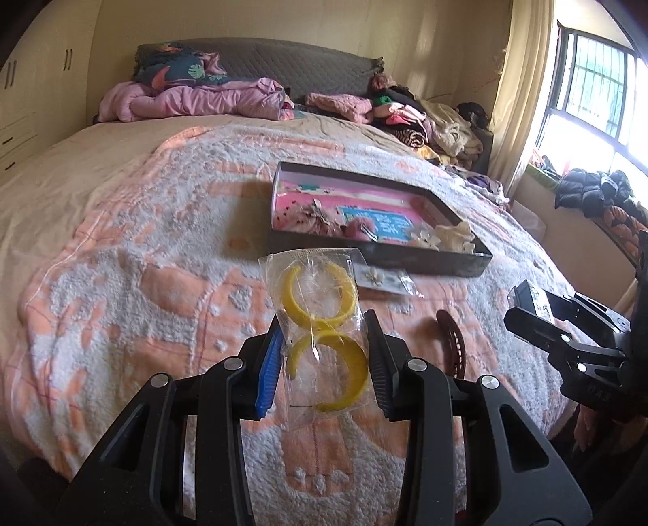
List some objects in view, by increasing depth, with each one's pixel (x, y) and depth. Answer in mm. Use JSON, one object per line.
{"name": "gray rectangular box", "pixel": [413, 259], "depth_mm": 270}
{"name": "blue card", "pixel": [390, 225], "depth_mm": 362}
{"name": "pink blanket", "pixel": [262, 98], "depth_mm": 1046}
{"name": "pink blanket", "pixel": [358, 110], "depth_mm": 1495}

